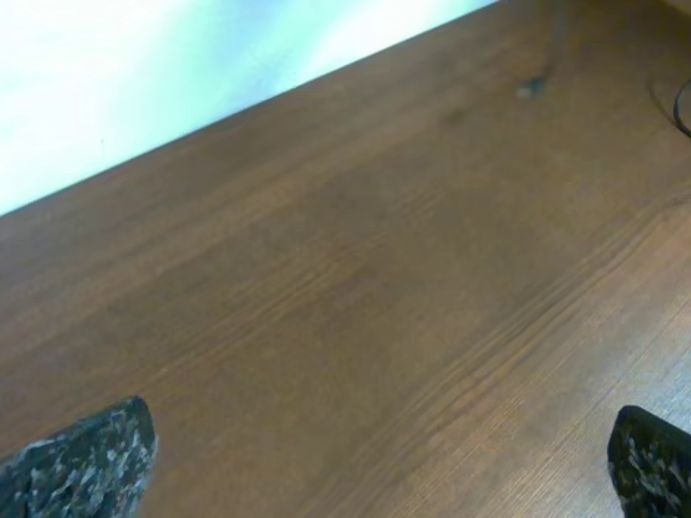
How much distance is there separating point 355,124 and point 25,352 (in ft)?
1.304

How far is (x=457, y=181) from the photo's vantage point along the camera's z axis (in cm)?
53.3

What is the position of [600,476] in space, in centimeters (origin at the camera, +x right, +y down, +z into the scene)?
(20.4, 17.4, 36.2)

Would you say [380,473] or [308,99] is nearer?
[380,473]

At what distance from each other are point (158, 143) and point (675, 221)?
1.927 feet

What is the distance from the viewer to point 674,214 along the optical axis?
1.698 ft

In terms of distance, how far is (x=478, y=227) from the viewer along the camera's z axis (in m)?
0.497

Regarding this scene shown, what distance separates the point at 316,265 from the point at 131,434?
376 mm

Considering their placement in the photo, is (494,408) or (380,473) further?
(494,408)

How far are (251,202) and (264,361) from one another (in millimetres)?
176

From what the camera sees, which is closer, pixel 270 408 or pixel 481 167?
pixel 270 408

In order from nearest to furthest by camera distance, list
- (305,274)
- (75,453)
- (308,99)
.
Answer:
(75,453)
(305,274)
(308,99)

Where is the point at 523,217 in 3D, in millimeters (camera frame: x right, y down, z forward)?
(195, -46, 507)

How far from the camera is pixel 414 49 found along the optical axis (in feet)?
2.199

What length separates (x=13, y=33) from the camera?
15.37 inches

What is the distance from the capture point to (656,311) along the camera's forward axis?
1.465 ft

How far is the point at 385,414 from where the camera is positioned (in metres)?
0.387

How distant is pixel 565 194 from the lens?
1.730 feet

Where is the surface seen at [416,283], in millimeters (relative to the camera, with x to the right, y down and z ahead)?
(69, 23, 456)

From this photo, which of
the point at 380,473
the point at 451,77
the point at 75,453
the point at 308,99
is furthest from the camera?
the point at 451,77

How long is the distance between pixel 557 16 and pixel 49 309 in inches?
31.53

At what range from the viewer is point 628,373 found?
1.344ft

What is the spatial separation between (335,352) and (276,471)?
0.343 ft
